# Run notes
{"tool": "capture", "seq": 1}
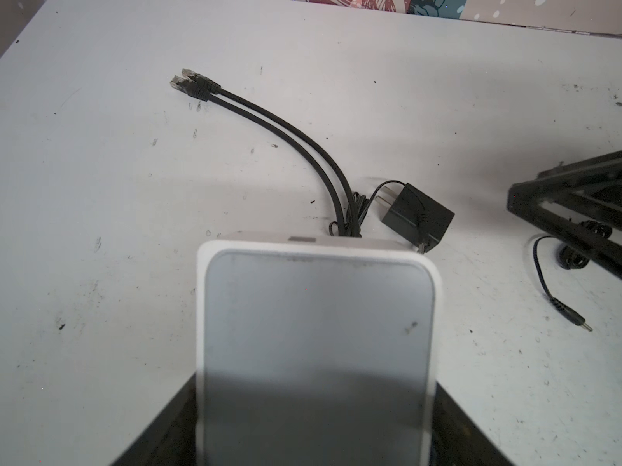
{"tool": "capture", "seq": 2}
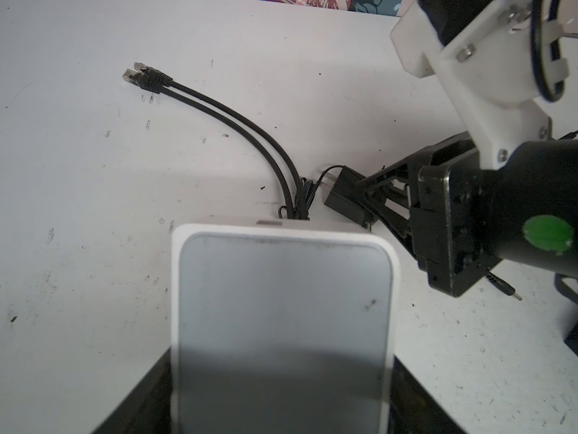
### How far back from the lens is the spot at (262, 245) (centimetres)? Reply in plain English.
In this image, the depth of the spot at (262, 245) is roughly 7.2 centimetres.

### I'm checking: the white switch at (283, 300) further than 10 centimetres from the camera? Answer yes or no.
no

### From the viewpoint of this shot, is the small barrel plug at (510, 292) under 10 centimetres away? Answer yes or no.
no

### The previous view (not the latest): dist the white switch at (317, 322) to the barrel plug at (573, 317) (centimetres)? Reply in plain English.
The vector from the white switch at (317, 322) to the barrel plug at (573, 317) has a length of 26.7 centimetres.

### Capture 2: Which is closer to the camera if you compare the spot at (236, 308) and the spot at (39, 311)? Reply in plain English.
Checking the spot at (236, 308) against the spot at (39, 311), the one with less depth is the spot at (236, 308).

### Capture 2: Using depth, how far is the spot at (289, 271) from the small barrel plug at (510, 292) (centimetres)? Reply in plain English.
The real-world distance between the spot at (289, 271) and the small barrel plug at (510, 292) is approximately 26.1 centimetres.

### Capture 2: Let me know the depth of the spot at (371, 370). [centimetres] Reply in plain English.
Seen from the camera, the spot at (371, 370) lies at a depth of 7.6 centimetres.

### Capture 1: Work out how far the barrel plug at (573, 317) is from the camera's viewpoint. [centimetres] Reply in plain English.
The depth of the barrel plug at (573, 317) is 22.2 centimetres.

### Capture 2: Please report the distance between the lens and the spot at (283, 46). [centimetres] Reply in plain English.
The estimated depth of the spot at (283, 46) from the camera is 33.6 centimetres.

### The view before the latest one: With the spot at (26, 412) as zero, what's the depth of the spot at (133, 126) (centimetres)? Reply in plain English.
The offset in depth of the spot at (133, 126) relative to the spot at (26, 412) is 9.6 centimetres.

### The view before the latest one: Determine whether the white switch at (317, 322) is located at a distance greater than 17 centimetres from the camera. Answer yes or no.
no

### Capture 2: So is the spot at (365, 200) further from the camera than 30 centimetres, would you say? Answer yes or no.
no

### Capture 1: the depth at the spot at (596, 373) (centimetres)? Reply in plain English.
Seen from the camera, the spot at (596, 373) lies at a depth of 21.2 centimetres.

